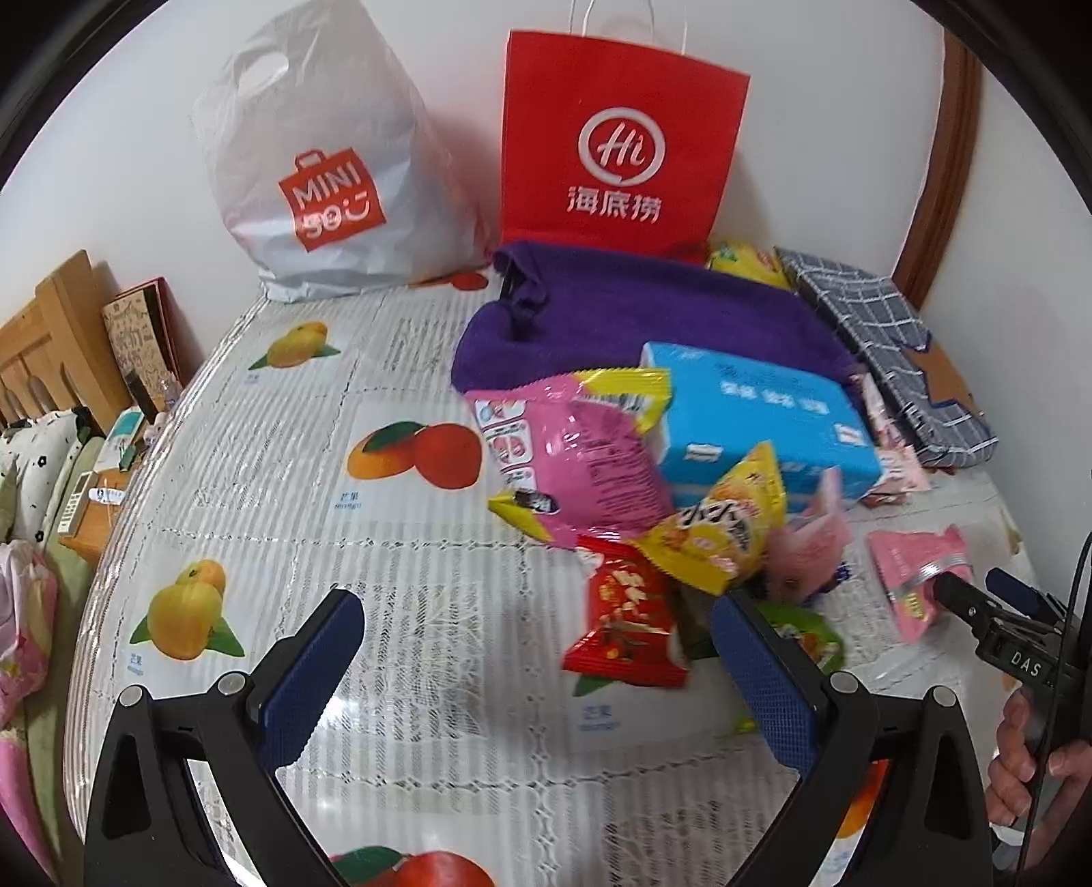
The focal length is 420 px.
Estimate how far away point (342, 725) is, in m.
0.144
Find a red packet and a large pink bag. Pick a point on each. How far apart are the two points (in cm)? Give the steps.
Red packet: pixel (631, 631), depth ≈ 16.7 cm
Large pink bag: pixel (580, 464), depth ≈ 18.2 cm
Gap across the image ≈ 7.4 cm
Depth gap = 18.2 - 16.7 = 1.5 cm
Straight-line distance = sqrt(gap across the image^2 + depth gap^2) = sqrt(7.4^2 + 1.5^2) = 7.6 cm
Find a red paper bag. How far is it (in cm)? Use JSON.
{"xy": [618, 143], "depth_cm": 30.4}
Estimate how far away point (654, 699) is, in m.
0.162
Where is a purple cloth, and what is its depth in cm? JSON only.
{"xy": [648, 314], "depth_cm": 37.2}
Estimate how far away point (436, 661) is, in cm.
17.0
